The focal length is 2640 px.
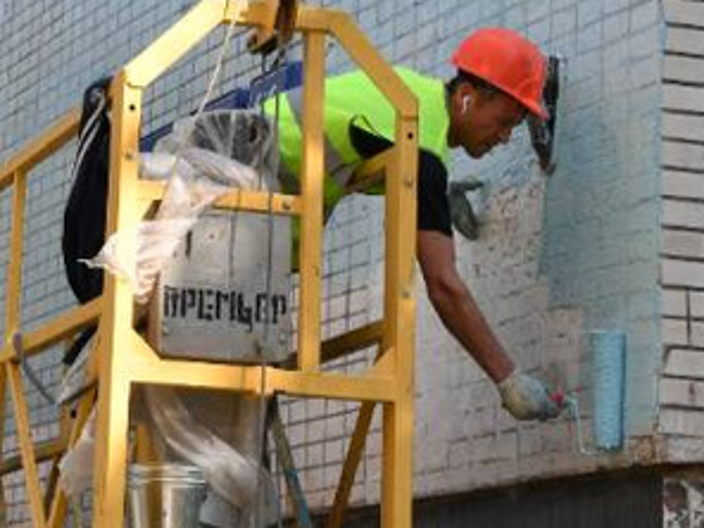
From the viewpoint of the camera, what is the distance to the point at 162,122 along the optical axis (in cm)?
945

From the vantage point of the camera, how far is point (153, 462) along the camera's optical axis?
6.14 metres

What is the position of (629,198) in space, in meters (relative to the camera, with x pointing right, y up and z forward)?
(0.67, 0.16, 6.42)

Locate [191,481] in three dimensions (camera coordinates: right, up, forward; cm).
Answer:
(-37, -50, 610)

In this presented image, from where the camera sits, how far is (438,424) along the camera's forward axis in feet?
23.6

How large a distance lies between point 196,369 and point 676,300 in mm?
1151

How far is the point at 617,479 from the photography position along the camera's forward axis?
249 inches

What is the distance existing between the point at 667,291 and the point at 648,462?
0.41 meters

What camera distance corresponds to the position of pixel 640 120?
6402 millimetres

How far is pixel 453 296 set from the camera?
635cm

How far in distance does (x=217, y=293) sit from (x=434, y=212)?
649 mm

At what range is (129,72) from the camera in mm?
6201

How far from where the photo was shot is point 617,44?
258 inches

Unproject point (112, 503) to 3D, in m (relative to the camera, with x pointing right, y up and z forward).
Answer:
(-0.54, -0.53, 5.93)

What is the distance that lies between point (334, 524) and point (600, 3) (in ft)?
4.86

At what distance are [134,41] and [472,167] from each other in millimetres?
2818

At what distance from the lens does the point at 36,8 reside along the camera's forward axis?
10.9 metres

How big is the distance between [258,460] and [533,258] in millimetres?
1054
